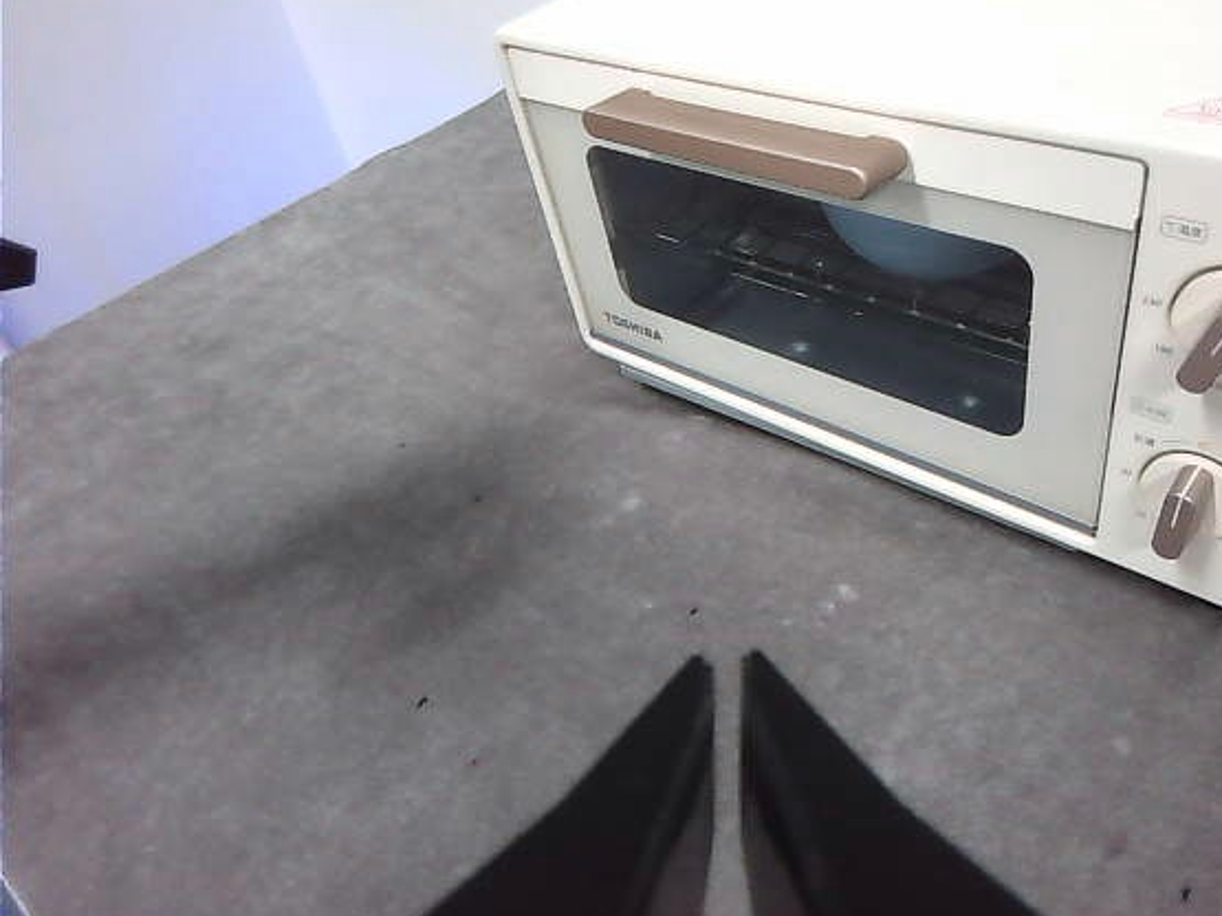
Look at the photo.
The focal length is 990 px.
Prompt: Before I do anything, I need to know how wide the bar handle near (839,164) is.
Response: 1 in

